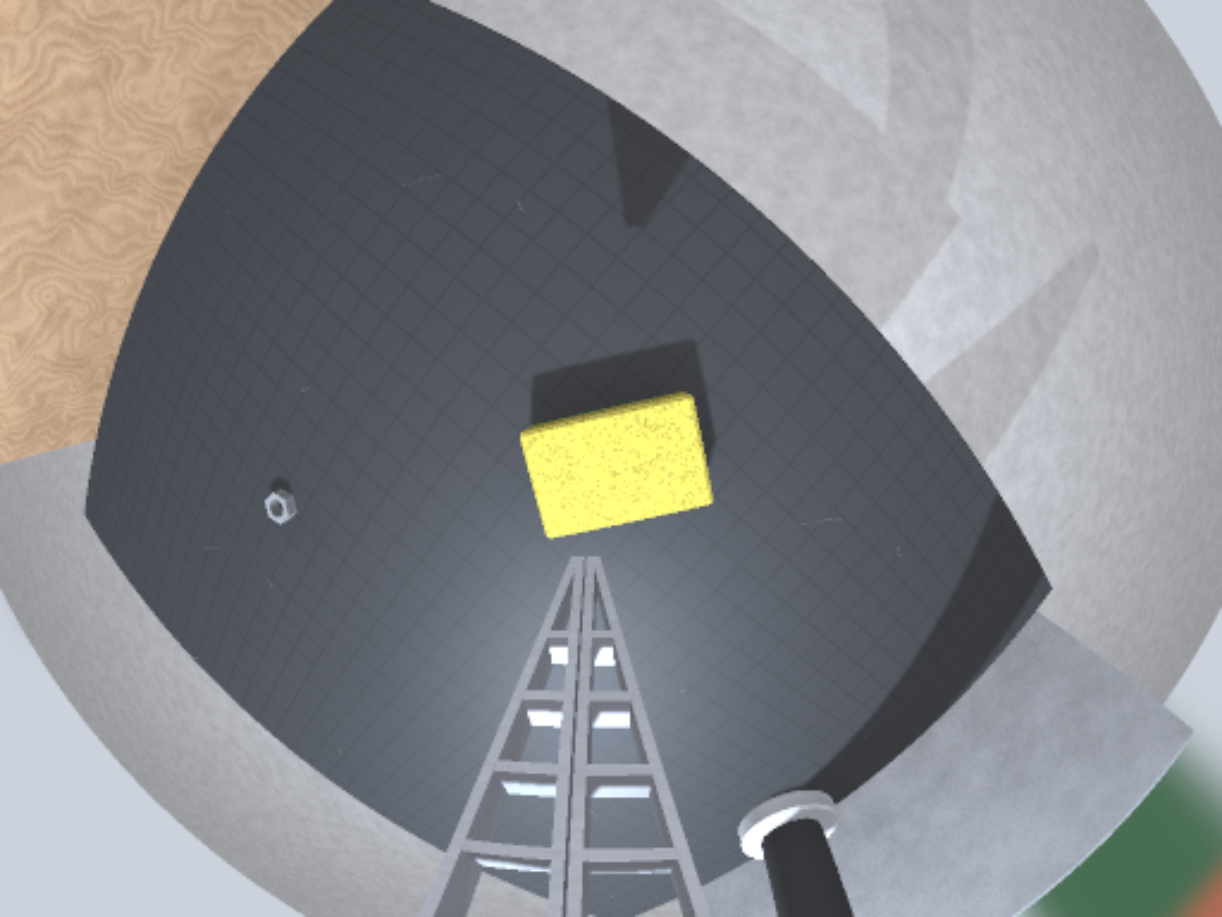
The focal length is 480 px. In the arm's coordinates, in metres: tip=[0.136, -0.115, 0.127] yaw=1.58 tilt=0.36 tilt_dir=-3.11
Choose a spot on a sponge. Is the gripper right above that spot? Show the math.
Sponge: pixel (616, 464)
Where the gripper would land: (600, 484)
Gap right in the image ~ 0.008 m
Gap up in the image ~ 0.010 m
Image right, in the arm's axes = (cos(yaw), sin(yaw)) = (cos(1.58), sin(1.58)) = (-0.009, 1.000)
Image up, in the arm's axes = (-sin(yaw), cos(yaw)) = (-1.000, -0.009)
Move = gap right * image right + gap up * image up = 0.008 * (-0.009, 1.000) + 0.010 * (-1.000, -0.009) = (-0.010, 0.008) m
Target = tip + move = (0.136, -0.115) + (-0.010, 0.008) = (0.126, -0.107) m
Length of the move = sqrt((-0.010)**2 + 0.008**2) = 0.013 m
Lined up (within 0.02 m)? 0.013 < 0.02, so yes
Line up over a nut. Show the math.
Nut: pixel (275, 507)
Where the gripper would land: (600, 484)
Gap right in the image ~ -0.224 m
Gap up in the image ~ -0.024 m
Image right, in the arm's axes = (cos(yaw), sin(yaw)) = (cos(1.58), sin(1.58)) = (-0.009, 1.000)
Image up, in the arm's axes = (-sin(yaw), cos(yaw)) = (-1.000, -0.009)
Move = gap right * image right + gap up * image up = -0.224 * (-0.009, 1.000) + (-0.024) * (-1.000, -0.009) = (0.026, -0.224) m
Target = tip + move = (0.136, -0.115) + (0.026, -0.224) = (0.162, -0.339) m
Length of the move = sqrt(0.026**2 + (-0.224)**2) = 0.226 m
Lined up before moving (within 0.02 m)? 0.226 >= 0.02, so no
